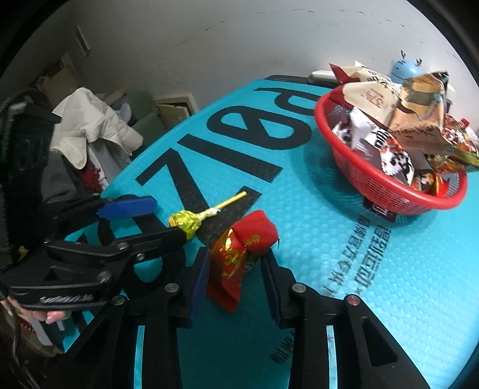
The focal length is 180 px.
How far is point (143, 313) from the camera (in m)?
0.06
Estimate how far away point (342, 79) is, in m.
0.14
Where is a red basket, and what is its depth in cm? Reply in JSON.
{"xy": [383, 197], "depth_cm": 10.8}
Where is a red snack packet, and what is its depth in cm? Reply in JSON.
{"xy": [236, 251], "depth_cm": 11.0}
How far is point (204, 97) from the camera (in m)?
0.69
